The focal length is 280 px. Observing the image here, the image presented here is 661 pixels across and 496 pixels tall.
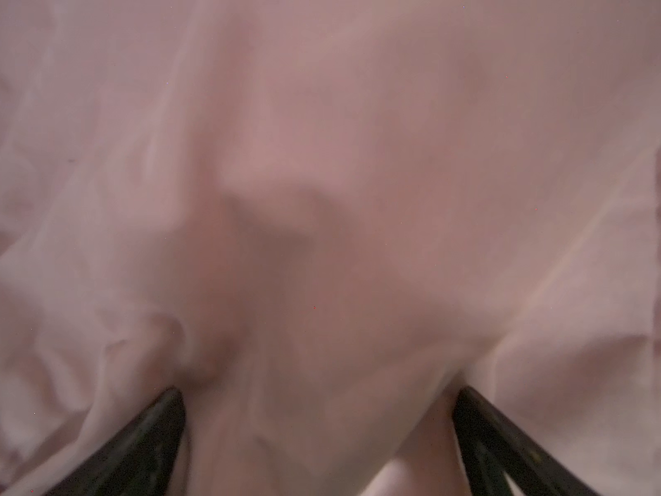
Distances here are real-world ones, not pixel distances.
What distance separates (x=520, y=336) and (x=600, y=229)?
43 mm

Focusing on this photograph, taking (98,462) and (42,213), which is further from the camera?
(42,213)

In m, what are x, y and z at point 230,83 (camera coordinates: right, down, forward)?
(-0.036, -0.054, 0.096)

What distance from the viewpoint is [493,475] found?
3.29 inches

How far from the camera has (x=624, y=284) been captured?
98 millimetres

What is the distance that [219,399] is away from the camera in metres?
0.093

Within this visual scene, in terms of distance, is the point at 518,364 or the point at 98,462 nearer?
the point at 98,462

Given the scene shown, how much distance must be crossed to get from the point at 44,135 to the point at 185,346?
3.69 inches

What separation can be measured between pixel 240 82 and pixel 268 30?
2.0 cm

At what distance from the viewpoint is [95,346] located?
0.092 meters

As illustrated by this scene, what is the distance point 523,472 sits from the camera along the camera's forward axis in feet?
0.225

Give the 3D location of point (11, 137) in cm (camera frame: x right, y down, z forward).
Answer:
(-12.4, -4.0, 10.1)

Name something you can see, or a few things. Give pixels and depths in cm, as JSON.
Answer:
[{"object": "pink shorts", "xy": [308, 180], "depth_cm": 9.4}]

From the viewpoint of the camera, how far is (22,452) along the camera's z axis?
87 millimetres

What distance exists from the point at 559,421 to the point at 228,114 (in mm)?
150

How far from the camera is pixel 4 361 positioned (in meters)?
0.088

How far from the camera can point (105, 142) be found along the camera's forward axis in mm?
98
